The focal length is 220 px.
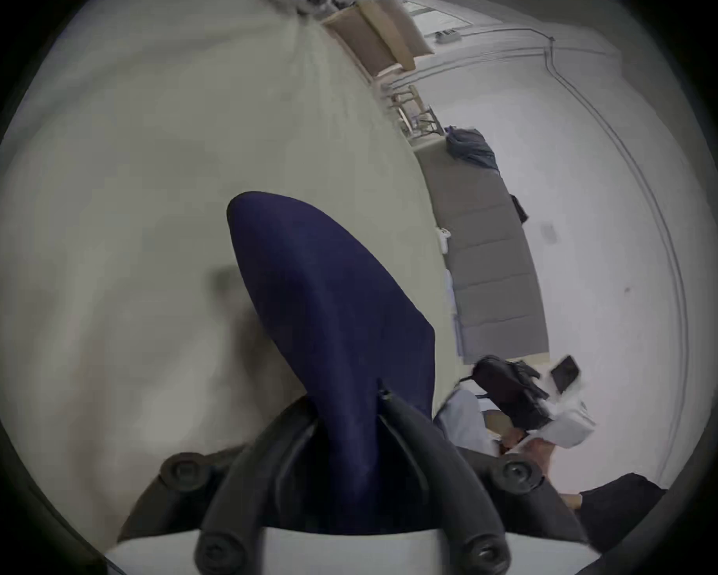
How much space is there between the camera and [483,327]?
0.810 metres

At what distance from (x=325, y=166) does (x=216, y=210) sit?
5.88 inches

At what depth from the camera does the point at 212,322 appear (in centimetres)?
9.5

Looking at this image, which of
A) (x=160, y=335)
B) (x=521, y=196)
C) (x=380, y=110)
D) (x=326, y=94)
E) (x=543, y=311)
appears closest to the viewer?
(x=160, y=335)

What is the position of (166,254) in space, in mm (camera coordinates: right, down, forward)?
(-92, -16, 80)

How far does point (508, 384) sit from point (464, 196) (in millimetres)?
931

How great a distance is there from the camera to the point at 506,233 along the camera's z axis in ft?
2.595

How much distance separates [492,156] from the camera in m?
0.831

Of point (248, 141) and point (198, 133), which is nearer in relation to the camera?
point (198, 133)

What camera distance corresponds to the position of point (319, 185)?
203 mm

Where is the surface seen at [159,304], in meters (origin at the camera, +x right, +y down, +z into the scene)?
(-0.090, 0.007, 0.073)

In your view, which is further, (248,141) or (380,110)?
(380,110)

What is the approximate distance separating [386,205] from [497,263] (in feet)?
2.220

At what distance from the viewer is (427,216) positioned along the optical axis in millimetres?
736

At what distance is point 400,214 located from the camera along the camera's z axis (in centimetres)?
43.3

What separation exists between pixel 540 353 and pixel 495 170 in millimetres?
831

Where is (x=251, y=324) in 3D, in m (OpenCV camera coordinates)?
(-0.061, 0.021, 0.115)

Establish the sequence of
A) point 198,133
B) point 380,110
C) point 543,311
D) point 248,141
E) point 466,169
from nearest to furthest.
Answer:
1. point 198,133
2. point 248,141
3. point 380,110
4. point 543,311
5. point 466,169

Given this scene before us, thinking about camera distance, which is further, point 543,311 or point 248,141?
point 543,311

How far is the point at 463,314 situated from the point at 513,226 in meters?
0.438

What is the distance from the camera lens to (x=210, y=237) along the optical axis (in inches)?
4.04

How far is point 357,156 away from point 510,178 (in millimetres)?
2512

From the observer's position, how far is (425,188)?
927 mm
